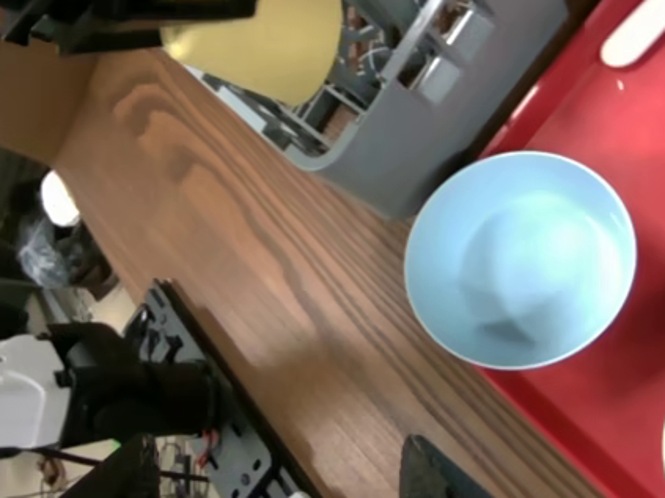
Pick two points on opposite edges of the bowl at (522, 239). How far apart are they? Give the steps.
Actual span ≈ 11.8 cm
Edges: (438, 342), (602, 179)
Span in pixels = √((602 − 438)² + (342 − 179)²) = 231 px
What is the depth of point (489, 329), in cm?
30.9
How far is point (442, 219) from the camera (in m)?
0.314
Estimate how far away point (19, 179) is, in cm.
207.5
